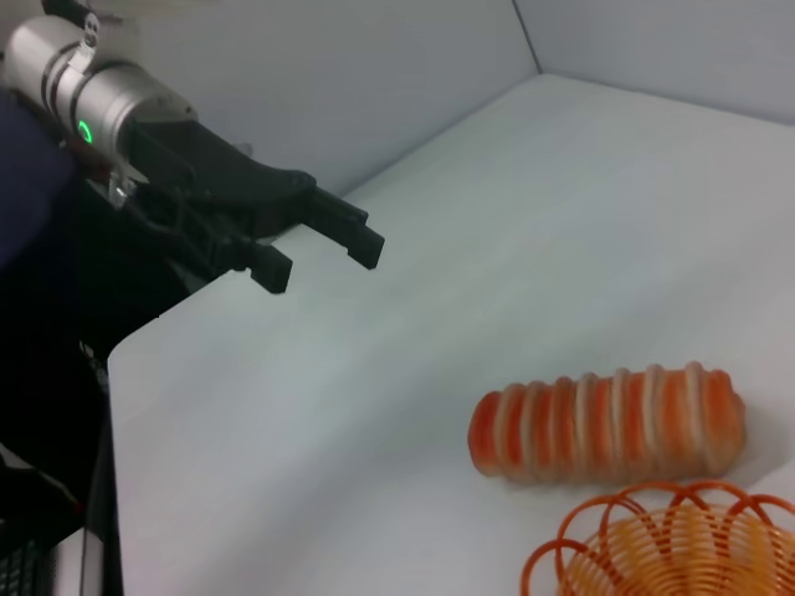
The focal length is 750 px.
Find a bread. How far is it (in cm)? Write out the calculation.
Pixel: (609, 422)
Opposite edges: (467, 441), (744, 415)
Apparent span = sqrt((744 - 467)^2 + (441 - 415)^2) = 278 px
Physical span: about 13.9 cm
Distance = focal length * physical span / apparent span = 750 * 13.9 / 278 = 37.5 cm
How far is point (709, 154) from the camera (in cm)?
58.8
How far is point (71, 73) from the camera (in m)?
0.37
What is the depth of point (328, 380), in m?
0.59
